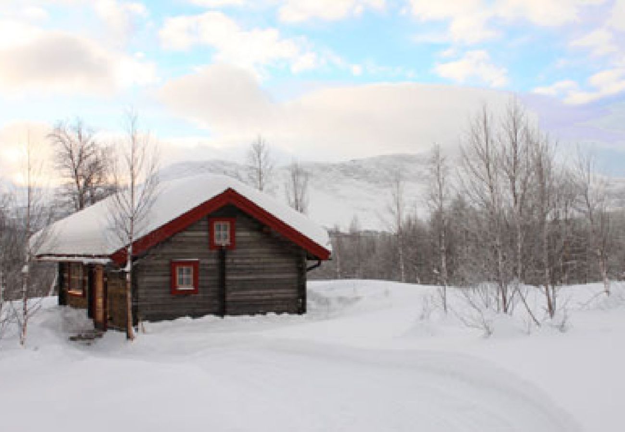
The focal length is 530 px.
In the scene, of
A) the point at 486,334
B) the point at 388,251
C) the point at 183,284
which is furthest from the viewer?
the point at 388,251

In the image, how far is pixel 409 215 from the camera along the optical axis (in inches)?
2256

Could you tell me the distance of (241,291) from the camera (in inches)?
727

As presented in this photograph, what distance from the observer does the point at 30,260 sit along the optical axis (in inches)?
587

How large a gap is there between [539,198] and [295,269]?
9089 mm

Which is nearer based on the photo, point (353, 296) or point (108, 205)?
point (108, 205)

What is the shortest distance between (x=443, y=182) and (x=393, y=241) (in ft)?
108

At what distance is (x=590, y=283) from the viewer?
23.5 m

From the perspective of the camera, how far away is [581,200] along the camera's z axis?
19.0 meters

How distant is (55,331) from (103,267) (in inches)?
108

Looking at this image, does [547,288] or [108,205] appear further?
[108,205]

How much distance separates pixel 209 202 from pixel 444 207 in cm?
2758

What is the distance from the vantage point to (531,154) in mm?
14375

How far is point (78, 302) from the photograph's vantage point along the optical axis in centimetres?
2156

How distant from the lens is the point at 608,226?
68.0 feet

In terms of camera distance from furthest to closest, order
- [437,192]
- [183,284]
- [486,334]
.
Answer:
[437,192] → [183,284] → [486,334]

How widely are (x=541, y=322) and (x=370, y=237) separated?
219 ft

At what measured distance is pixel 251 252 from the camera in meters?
18.8

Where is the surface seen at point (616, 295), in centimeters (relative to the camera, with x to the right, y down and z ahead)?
(901, 236, 1576)

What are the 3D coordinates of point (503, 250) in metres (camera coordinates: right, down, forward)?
(5.16, 0.94, 14.40)

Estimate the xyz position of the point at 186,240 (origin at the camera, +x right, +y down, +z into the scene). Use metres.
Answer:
(-4.22, 0.83, 17.77)

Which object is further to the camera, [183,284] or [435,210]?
[435,210]

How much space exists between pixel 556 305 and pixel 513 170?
447 cm
